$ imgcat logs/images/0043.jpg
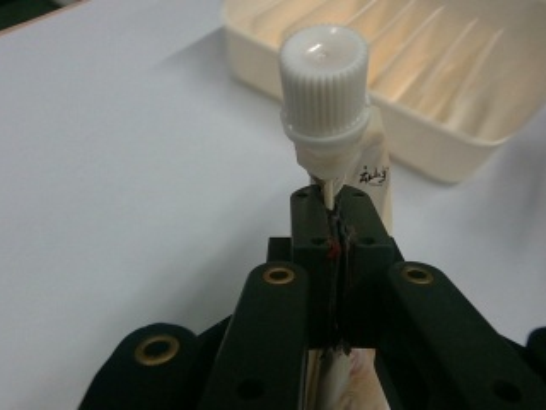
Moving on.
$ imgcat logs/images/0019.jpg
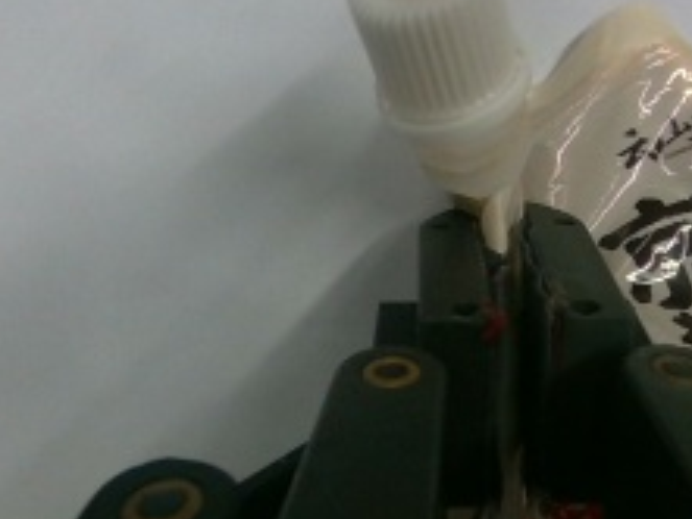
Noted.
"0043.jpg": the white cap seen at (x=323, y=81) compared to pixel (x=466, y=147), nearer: The white cap seen at (x=323, y=81).
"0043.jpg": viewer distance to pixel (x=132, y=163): 25.6 centimetres.
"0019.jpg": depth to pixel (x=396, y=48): 7.5 centimetres.
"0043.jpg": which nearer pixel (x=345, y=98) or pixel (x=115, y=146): Pixel (x=345, y=98).
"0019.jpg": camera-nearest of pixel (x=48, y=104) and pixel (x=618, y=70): Pixel (x=618, y=70).
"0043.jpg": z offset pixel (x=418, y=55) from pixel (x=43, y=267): 8.1 centimetres.
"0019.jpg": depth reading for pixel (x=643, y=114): 9.1 centimetres.
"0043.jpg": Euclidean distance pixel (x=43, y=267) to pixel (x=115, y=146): 9.5 centimetres.
